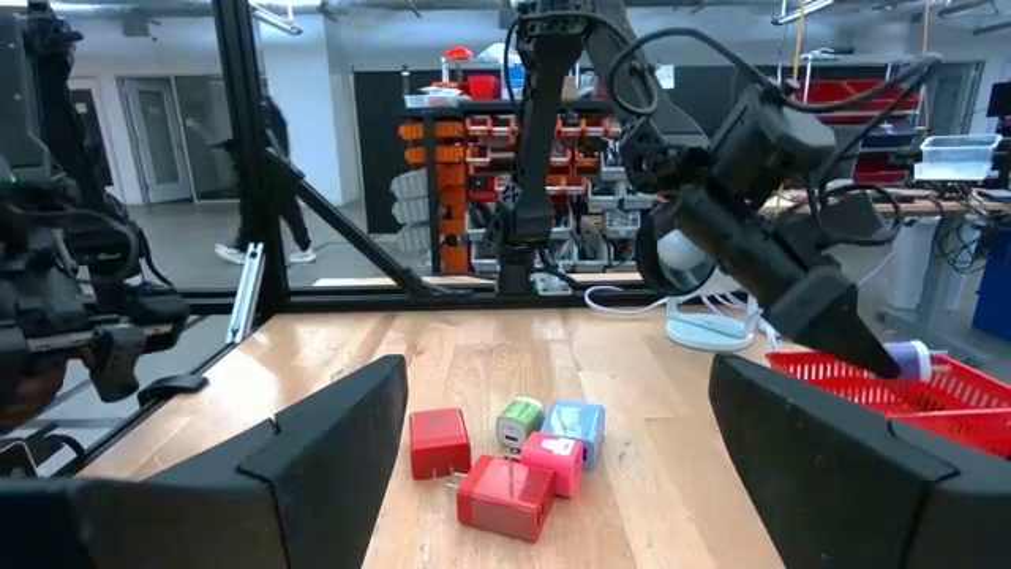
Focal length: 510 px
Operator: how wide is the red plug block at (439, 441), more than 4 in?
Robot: No.
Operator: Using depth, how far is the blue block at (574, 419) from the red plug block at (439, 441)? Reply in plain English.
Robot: The distance is about 4.2 in.
